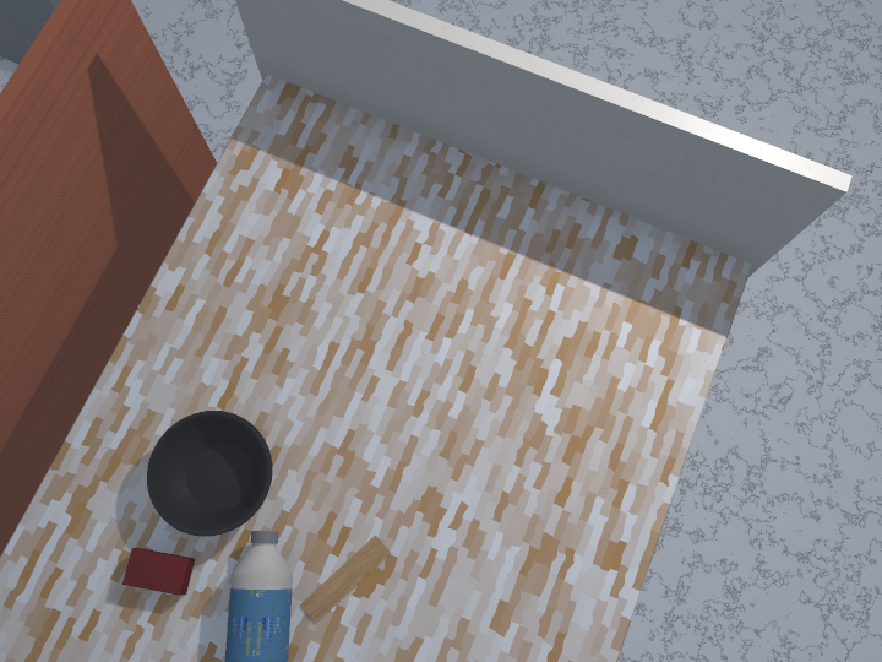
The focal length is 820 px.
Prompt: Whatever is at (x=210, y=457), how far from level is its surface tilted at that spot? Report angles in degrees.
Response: 0 degrees

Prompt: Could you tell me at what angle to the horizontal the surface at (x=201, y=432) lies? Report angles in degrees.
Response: 55 degrees

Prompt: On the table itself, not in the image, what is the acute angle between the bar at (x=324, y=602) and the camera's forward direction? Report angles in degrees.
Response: 44 degrees

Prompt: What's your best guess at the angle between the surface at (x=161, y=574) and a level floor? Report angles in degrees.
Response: 0 degrees

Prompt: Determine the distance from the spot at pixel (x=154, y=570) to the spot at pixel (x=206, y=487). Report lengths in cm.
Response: 10.6 cm

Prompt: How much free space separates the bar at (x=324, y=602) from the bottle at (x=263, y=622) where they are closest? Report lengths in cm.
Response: 1.6 cm

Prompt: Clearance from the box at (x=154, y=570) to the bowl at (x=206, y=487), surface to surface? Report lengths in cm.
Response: 3.0 cm

